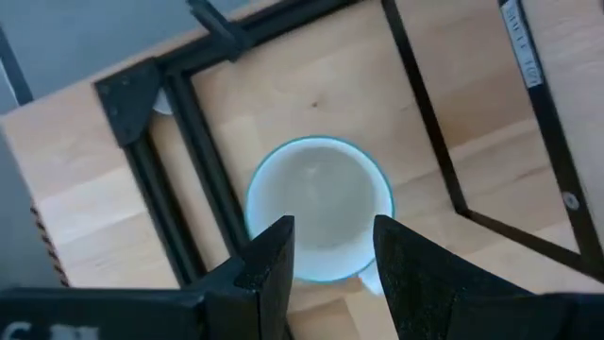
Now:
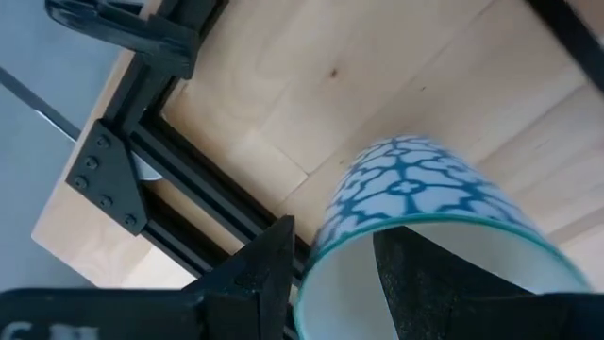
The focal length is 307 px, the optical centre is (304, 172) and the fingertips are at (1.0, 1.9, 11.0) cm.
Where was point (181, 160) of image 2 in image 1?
[193, 111]
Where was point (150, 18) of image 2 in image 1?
[232, 21]
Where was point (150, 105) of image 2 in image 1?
[194, 67]
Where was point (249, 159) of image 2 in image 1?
[235, 135]
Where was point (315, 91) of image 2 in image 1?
[300, 110]
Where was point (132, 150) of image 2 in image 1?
[162, 87]
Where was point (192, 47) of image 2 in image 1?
[244, 47]
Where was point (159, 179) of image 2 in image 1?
[169, 115]
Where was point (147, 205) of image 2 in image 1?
[143, 130]
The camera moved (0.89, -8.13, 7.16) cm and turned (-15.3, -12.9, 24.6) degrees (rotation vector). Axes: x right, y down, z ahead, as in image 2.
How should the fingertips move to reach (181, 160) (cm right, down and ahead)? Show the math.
Match in image 1: (193, 111)
Lens distortion: small
Corrected for the turn = (193, 111) rotated by (15.3, 12.9, -24.6) degrees = (227, 68)
Shift in y = 68 - 160 = -92 px
Pixels from centre = 68 - 172 = -104 px
Depth = (focal length * move down - pixels from centre * move ahead) / shift = (307 * (-8.13) - (-104) * 7.16) / (-92) = (-2495.91 - (-744.64)) / (-92) = -1751.27 / (-92) = 19.0 cm
Right of the camera = (x - centre x) * depth / focal length = (181 - 304) * 19.0 / 307 = -7.6 cm
Down from the camera = (y - centre y) * depth / focal length = (160 - 172) * 19.0 / 307 = -0.7 cm
Offset = (right, down, depth) - fingertips = (-7.6, -0.7, 19.0) - (1.0, 1.9, 11.0) = (-8.6, -2.6, 8.0) cm
Between the fingers? no
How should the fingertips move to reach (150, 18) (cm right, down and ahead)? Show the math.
Match in image 1: (232, 21)
Lens distortion: small
Corrected for the turn = (232, 21) rotated by (15.3, 12.9, -24.6) degrees = (214, -47)
Shift in y = -47 - 18 = -65 px
Pixels from centre = -47 - 172 = -219 px
Depth = (focal length * move down - pixels from centre * move ahead) / shift = (307 * (-8.13) - (-219) * 7.16) / (-65) = (-2495.91 - (-1568.04)) / (-65) = -927.87 / (-65) = 14.3 cm
Right of the camera: about -7.3 cm
Down from the camera: about -7.3 cm
Offset = (right, down, depth) - fingertips = (-7.3, -7.3, 14.3) - (1.0, 1.9, 11.0) = (-8.3, -9.2, 3.3) cm
Between the fingers? no
